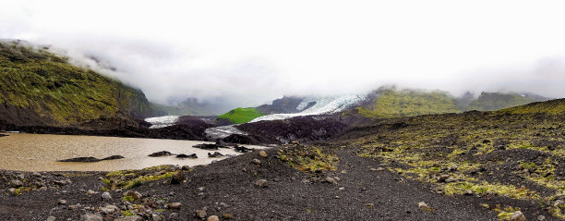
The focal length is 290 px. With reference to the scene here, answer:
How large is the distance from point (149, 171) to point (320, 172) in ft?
48.3

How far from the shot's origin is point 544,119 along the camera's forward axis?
45.4m

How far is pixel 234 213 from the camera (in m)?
11.1

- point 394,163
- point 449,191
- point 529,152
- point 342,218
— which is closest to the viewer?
point 342,218

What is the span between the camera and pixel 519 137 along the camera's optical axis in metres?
31.9

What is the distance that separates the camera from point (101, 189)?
1605cm

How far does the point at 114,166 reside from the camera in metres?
37.3

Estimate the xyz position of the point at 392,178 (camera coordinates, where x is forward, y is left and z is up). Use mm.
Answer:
(22047, -8533, -5284)

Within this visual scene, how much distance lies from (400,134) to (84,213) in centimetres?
6118

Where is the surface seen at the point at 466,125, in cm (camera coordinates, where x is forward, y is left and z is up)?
(5747, -3713, -298)

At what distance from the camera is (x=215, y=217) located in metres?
10.1

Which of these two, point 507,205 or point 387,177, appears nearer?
point 507,205

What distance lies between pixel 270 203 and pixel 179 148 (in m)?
65.4

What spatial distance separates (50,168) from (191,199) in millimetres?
30915

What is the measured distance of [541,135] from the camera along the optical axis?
1214 inches

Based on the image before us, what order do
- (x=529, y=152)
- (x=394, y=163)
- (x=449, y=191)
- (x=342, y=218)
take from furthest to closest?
(x=394, y=163), (x=529, y=152), (x=449, y=191), (x=342, y=218)

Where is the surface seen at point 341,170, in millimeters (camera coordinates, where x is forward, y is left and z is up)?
(24672, -5074, -5194)

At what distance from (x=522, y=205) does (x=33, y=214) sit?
20.1 meters

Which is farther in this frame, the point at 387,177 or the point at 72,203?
the point at 387,177

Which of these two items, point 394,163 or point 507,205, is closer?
point 507,205

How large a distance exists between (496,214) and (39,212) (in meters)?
18.4

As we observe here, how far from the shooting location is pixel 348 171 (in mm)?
24766

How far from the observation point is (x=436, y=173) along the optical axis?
72.8 ft
